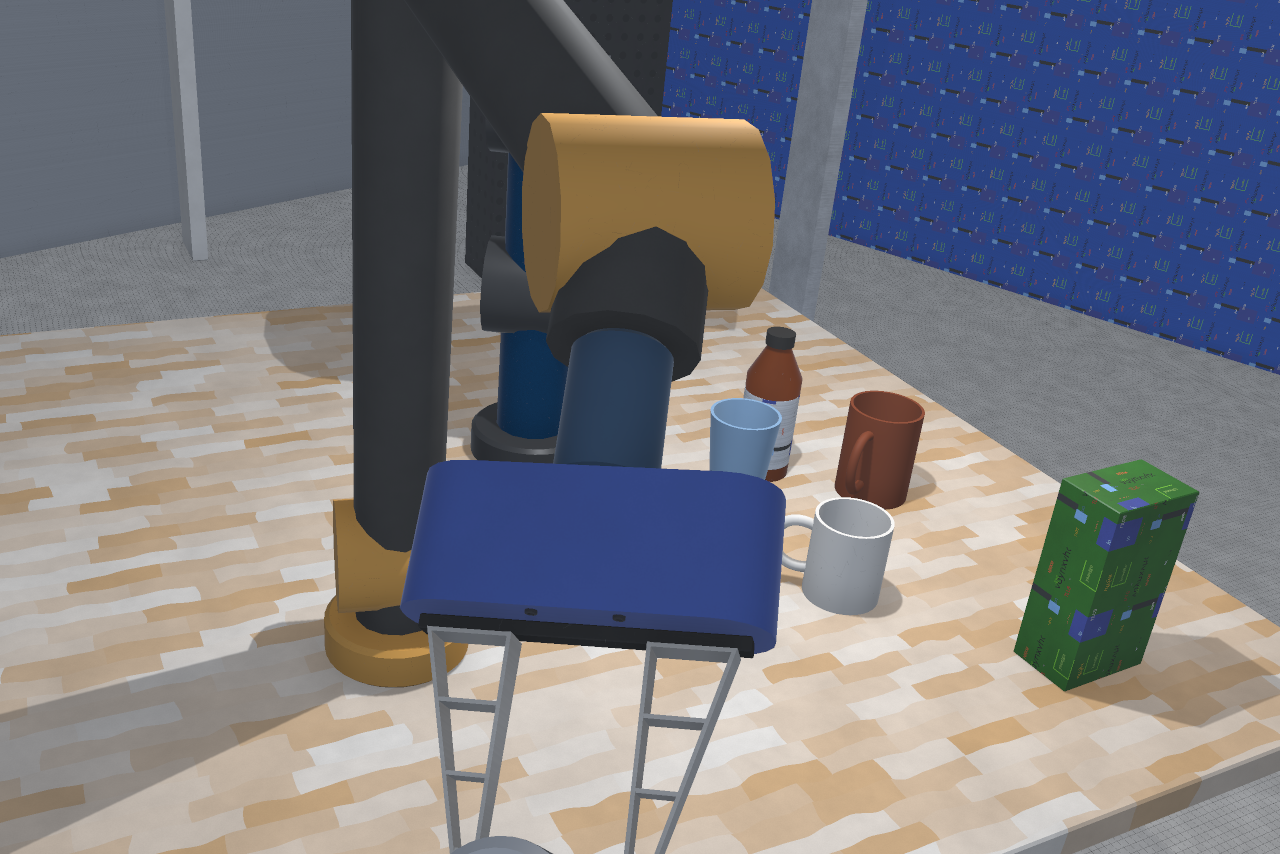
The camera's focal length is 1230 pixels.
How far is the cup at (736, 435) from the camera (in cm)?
119.2
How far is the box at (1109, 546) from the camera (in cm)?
102.2
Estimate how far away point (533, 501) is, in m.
0.477
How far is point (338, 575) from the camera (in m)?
0.905
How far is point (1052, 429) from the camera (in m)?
3.555
